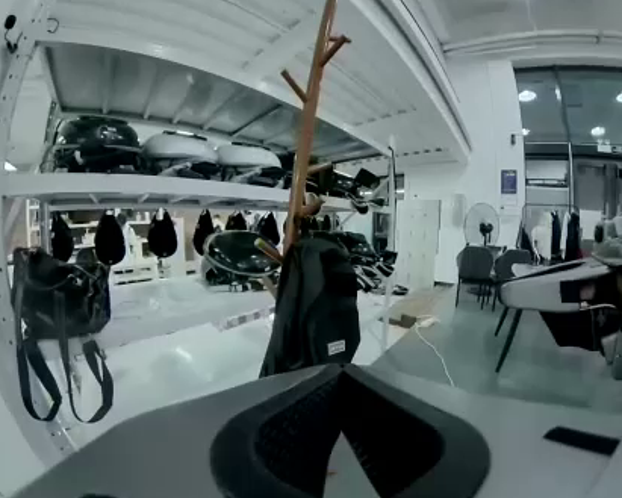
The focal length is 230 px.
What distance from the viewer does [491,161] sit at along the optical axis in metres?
3.524

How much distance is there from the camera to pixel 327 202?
3.676ft

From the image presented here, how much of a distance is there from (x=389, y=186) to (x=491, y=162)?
3674 mm

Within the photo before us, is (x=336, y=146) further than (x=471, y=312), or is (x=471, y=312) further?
(x=471, y=312)

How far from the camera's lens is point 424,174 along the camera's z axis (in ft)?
14.487

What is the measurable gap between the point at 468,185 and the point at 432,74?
277.8cm

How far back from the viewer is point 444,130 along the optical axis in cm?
280.2

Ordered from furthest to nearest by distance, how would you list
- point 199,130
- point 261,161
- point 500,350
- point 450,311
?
point 450,311, point 500,350, point 199,130, point 261,161

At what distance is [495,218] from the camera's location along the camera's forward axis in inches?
129.81

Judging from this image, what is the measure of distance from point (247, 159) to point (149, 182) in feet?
1.316

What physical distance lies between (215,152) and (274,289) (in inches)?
25.67

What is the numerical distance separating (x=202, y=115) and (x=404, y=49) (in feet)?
5.660

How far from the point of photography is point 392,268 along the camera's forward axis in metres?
1.514

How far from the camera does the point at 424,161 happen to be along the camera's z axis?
433.8 cm

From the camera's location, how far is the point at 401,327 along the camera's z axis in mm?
2258

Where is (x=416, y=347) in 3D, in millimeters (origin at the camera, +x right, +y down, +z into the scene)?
(925, 884, 1800)

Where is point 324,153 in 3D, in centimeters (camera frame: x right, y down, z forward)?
(10.0, -76.9, 175.6)

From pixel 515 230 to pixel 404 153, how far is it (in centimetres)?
279.9

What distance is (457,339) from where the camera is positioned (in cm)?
183.9

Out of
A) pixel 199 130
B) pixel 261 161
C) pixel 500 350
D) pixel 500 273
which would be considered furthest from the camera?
pixel 500 273

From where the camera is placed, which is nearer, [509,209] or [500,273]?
[500,273]

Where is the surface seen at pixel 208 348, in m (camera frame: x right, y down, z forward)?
(-0.609, 0.579, 1.235)

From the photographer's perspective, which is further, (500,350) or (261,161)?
(500,350)
